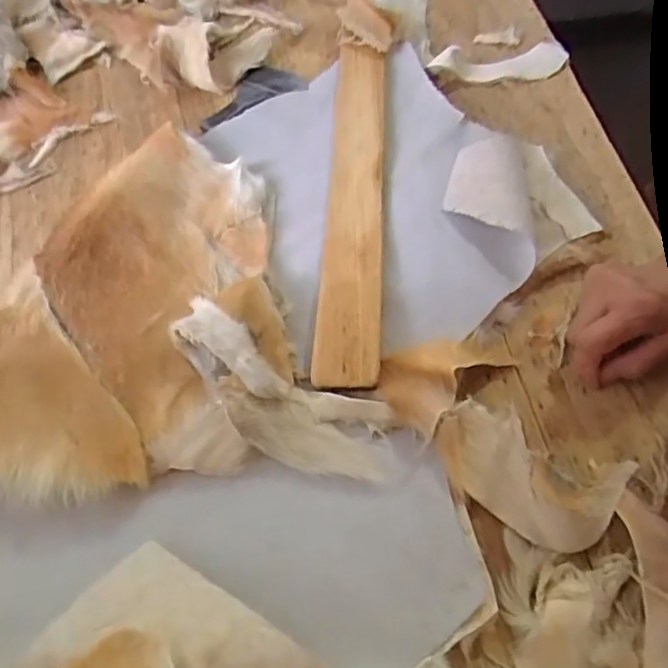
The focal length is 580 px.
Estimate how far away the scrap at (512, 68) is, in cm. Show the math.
Edge pixels: (426, 66), (568, 60)
True size ≈ 15.8 cm
Size in pixels = sqrt((568 - 426)^2 + (66 - 60)^2) = 142 px
Depth = focal length * true size / size in pixels = 580 * 15.8 / 142 = 64.5 cm
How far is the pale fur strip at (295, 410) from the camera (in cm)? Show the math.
Edge pixels: (173, 340), (390, 468)
True size ≈ 18.7 cm
Size in pixels = sqrt((390 - 173)^2 + (468 - 340)^2) = 252 px
Depth = focal length * true size / size in pixels = 580 * 18.7 / 252 = 43.0 cm
